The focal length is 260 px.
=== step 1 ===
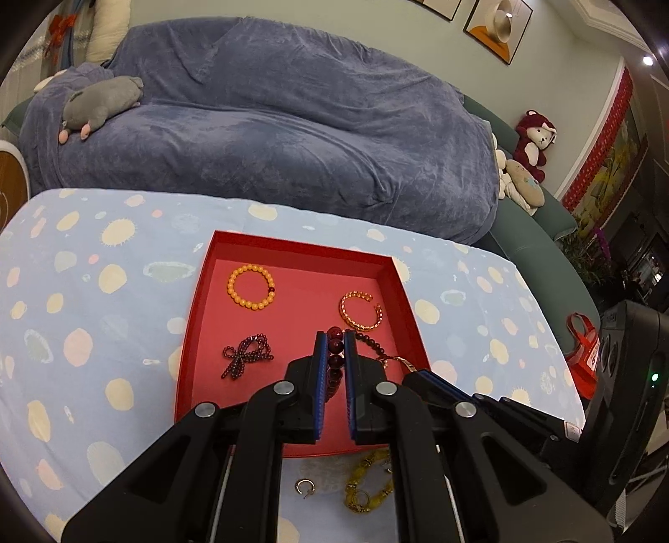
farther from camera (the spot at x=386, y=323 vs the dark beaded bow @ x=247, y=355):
spot at x=386, y=323
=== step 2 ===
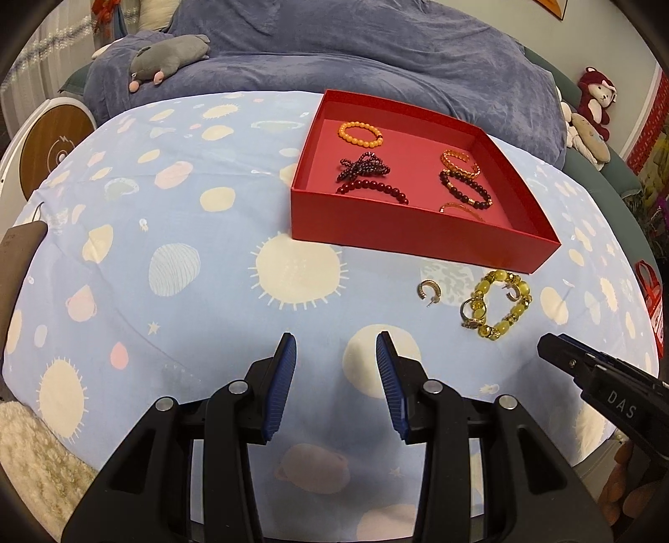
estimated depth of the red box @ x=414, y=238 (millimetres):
184
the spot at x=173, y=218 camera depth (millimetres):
192
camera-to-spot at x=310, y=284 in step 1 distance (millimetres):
340
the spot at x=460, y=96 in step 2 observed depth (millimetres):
773
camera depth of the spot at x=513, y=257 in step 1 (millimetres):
960
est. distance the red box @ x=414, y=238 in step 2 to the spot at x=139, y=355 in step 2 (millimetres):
211
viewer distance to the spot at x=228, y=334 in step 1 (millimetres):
254
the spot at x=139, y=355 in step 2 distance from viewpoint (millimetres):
126
